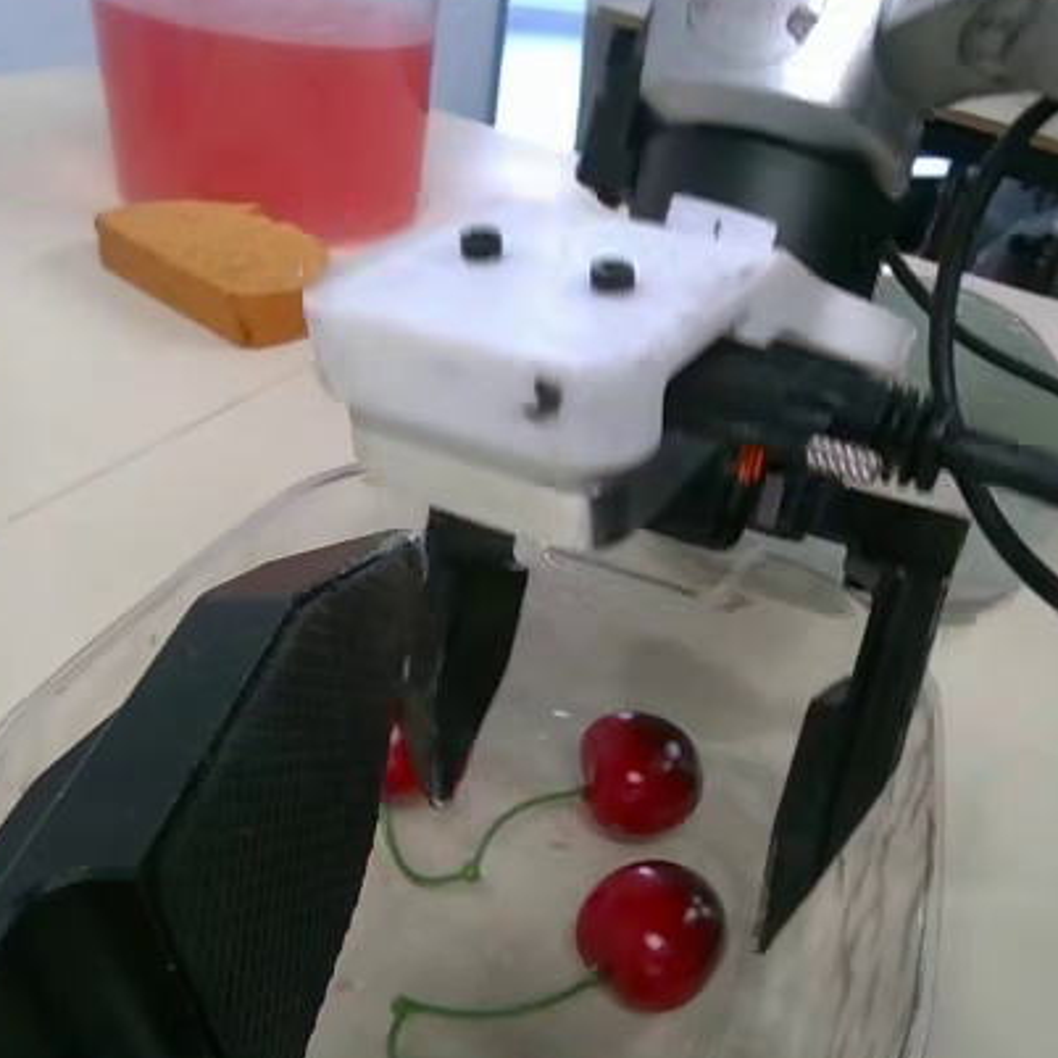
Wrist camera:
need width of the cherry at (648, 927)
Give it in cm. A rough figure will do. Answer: 3 cm
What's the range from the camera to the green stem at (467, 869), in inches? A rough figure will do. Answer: 10 in
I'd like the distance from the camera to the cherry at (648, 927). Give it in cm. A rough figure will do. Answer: 22 cm
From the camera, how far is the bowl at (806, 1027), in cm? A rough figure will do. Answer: 23 cm
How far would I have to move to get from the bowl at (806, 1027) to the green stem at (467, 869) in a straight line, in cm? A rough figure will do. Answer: 9 cm
